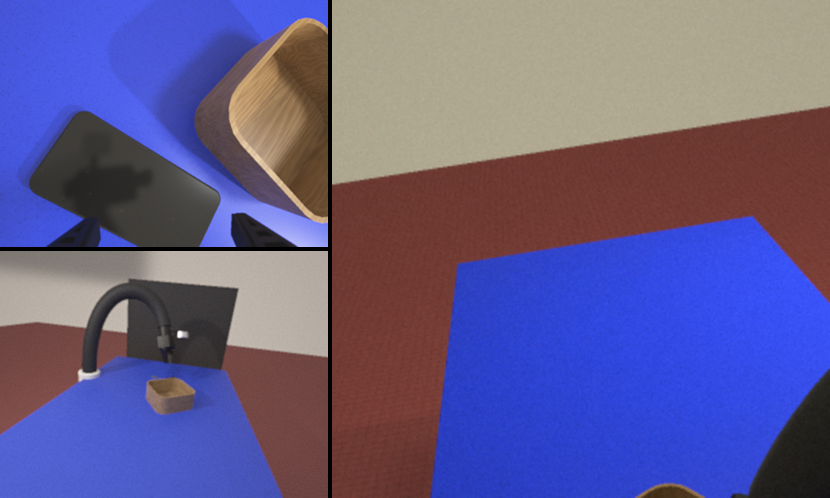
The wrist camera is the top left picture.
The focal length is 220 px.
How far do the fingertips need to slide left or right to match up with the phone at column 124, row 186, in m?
left by 0.03m

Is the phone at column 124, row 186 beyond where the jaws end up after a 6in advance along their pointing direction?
no

